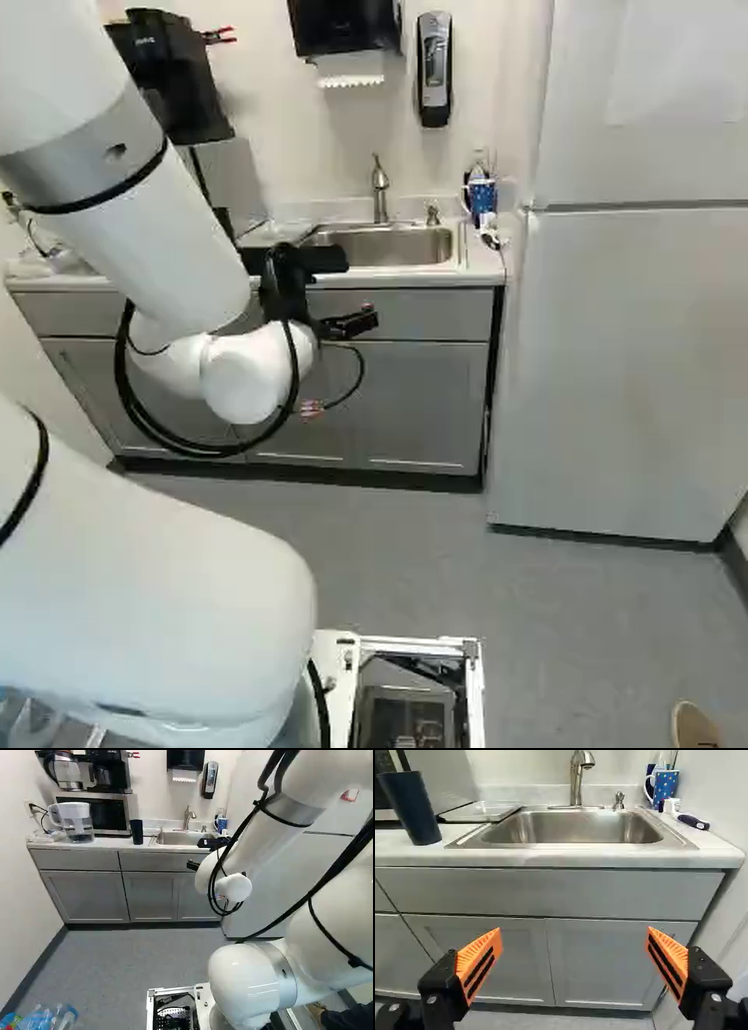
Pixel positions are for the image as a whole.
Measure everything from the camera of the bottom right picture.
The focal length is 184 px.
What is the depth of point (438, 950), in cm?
58.8
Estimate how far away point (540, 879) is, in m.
0.44
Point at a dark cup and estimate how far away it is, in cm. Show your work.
Location: (409, 807)
Edges: (395, 813), (429, 800)
Apparent size = √((429 - 395)² + (813 - 800)²) = 36 px
Actual size ≈ 7.8 cm
Distance from the camera = focal length · actual size / apparent size = 184 · 7.8 / 36 = 39.9 cm
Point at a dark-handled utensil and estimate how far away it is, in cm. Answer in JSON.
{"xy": [694, 821], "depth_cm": 53.3}
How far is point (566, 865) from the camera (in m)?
0.42
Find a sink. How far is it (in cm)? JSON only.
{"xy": [569, 828], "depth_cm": 78.6}
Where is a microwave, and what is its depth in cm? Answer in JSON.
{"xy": [434, 761], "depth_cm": 59.2}
